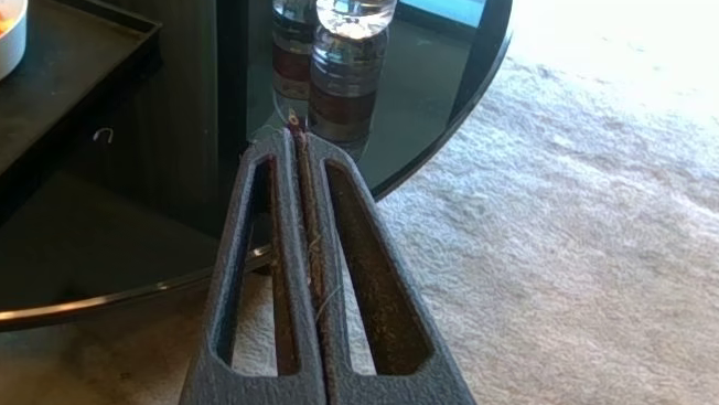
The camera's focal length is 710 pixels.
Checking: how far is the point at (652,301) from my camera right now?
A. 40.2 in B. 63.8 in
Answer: A
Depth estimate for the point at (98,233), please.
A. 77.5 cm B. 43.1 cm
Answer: B
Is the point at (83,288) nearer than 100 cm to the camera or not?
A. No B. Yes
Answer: B
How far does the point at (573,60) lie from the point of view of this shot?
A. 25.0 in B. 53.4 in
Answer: B
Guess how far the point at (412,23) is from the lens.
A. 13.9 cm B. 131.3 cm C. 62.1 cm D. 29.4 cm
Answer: C
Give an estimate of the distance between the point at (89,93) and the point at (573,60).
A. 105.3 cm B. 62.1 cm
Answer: A
